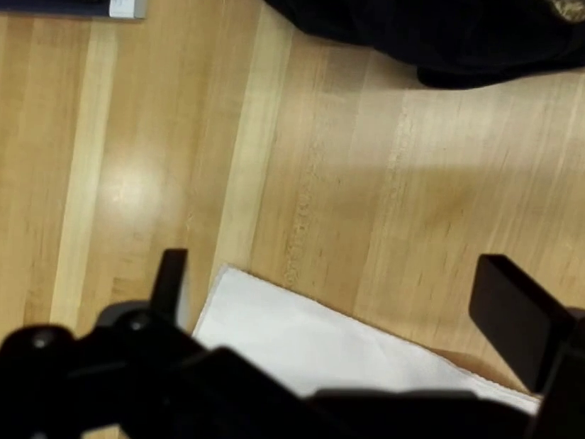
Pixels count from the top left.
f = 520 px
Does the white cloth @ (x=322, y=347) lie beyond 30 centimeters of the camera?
yes
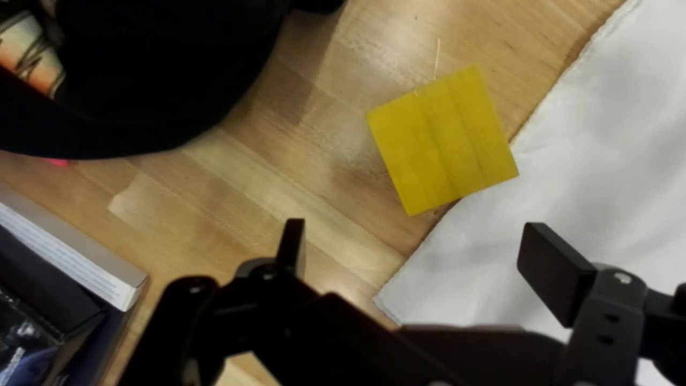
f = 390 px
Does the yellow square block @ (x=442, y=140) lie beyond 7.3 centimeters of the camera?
yes
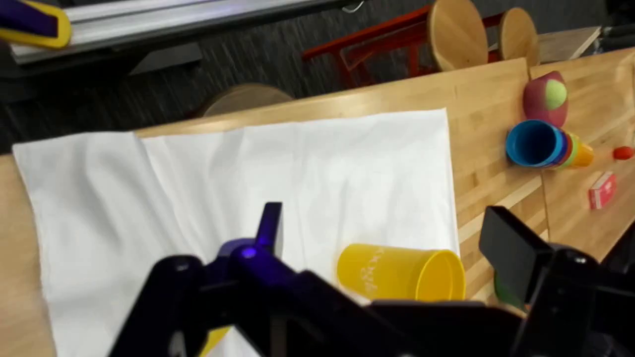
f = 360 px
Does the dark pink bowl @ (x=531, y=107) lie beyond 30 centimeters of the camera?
yes
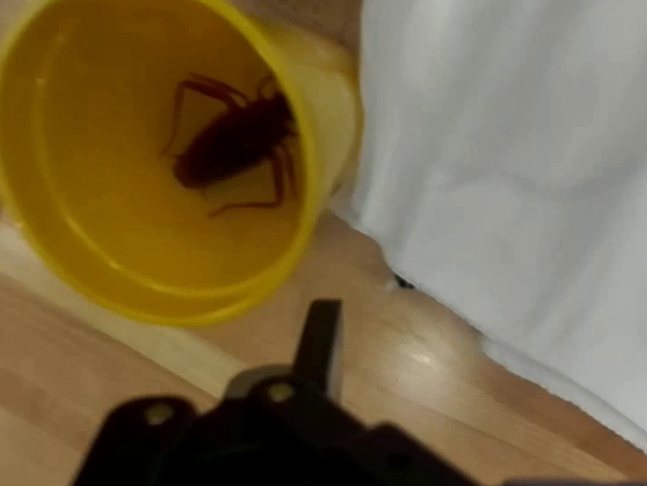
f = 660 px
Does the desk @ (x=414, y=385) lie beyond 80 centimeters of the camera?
no
